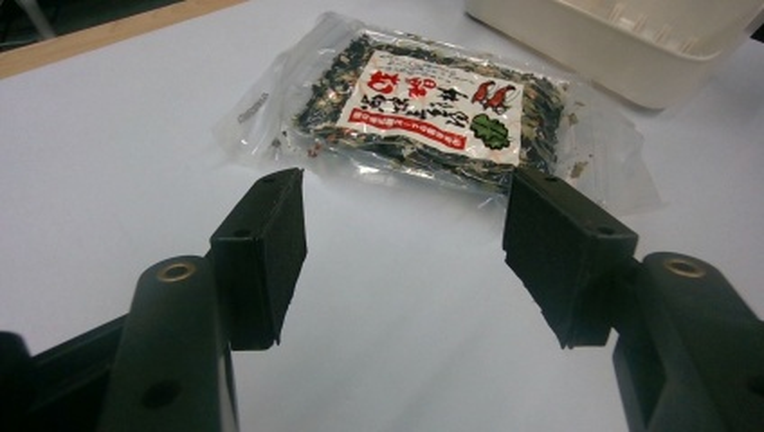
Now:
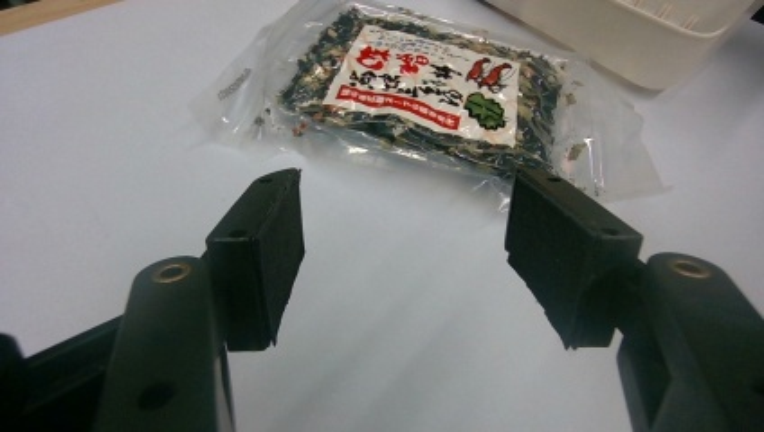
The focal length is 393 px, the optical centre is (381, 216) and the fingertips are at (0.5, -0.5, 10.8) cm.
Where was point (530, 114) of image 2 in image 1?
[534, 134]
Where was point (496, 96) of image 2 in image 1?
[500, 117]
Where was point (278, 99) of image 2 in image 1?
[294, 122]
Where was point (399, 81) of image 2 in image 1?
[407, 104]
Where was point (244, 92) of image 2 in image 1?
[261, 116]
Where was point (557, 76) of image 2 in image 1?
[560, 97]
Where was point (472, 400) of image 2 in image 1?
[477, 405]
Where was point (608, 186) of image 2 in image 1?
[609, 202]
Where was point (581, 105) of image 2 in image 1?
[583, 124]
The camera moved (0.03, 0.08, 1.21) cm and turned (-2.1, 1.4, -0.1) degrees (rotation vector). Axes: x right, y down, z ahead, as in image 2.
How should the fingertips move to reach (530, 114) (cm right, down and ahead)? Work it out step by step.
Match in image 1: (534, 134)
Lens distortion: small
With the camera's turn undone = (534, 134) rotated by (2.1, -1.4, 0.1) degrees = (524, 120)
Parallax in x = 524 − 530 = -6 px, too small to triangulate
Depth ≈ 25.5 cm
Right of the camera = (x − centre x) × depth / focal length = (530 − 381) × 25.5 / 393 = 9.7 cm
Down from the camera = (y − centre y) × depth / focal length = (114 − 216) × 25.5 / 393 = -6.6 cm
Offset = (right, down, depth) − fingertips = (9.7, -6.6, 25.5) − (0.5, -0.5, 10.8) = (9.2, -6.1, 14.7) cm
Would the fingertips close on that exact spot? no
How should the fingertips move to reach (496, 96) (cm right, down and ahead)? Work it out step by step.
Match in image 1: (500, 117)
Lens distortion: small
With the camera's turn undone = (500, 117) rotated by (2.1, -1.4, 0.1) degrees = (491, 102)
Parallax in y = 102 − 96 = 6 px, too small to triangulate
Depth ≈ 25.9 cm
Right of the camera = (x − centre x) × depth / focal length = (496 − 381) × 25.9 / 393 = 7.6 cm
Down from the camera = (y − centre y) × depth / focal length = (96 − 216) × 25.9 / 393 = -7.9 cm
Offset = (right, down, depth) − fingertips = (7.6, -7.9, 25.9) − (0.5, -0.5, 10.8) = (7.1, -7.4, 15.1) cm
Would the fingertips close on that exact spot? no
